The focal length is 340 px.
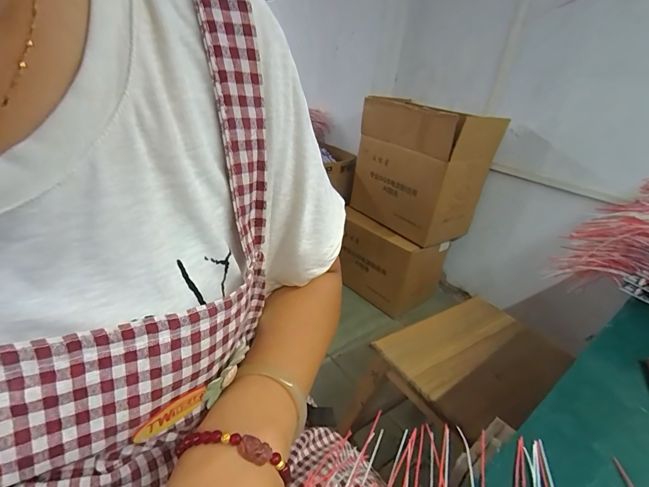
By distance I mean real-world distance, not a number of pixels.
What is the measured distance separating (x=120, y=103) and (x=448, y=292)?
5.535 ft

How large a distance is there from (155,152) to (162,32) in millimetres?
59

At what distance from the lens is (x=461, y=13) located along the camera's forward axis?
1399 millimetres

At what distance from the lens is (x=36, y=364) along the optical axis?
5.51 inches

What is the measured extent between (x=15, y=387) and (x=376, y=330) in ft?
4.742

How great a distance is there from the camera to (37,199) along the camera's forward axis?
5.65 inches

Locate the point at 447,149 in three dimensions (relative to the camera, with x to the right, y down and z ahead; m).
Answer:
(0.445, -0.338, 1.239)

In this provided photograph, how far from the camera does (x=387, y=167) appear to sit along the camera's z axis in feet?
4.657

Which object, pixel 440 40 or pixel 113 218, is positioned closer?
pixel 113 218

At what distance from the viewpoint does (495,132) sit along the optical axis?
1.330m

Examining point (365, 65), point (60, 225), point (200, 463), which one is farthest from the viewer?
point (365, 65)

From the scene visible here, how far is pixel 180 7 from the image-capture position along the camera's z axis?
179mm

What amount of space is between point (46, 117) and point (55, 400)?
12.0 cm

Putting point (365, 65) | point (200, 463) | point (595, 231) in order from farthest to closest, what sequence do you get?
point (365, 65)
point (595, 231)
point (200, 463)

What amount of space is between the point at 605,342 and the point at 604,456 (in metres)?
0.338

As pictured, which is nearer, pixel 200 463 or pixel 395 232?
pixel 200 463

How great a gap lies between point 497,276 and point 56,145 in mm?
1600

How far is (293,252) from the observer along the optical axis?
0.289 meters

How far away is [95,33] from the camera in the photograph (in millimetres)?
152

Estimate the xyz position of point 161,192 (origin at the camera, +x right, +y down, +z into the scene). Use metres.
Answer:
(-0.082, -0.026, 0.173)

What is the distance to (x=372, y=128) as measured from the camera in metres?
1.438

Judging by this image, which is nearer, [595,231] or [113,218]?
[113,218]

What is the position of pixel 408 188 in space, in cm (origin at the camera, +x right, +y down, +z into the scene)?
(33.5, -21.6, 136.1)
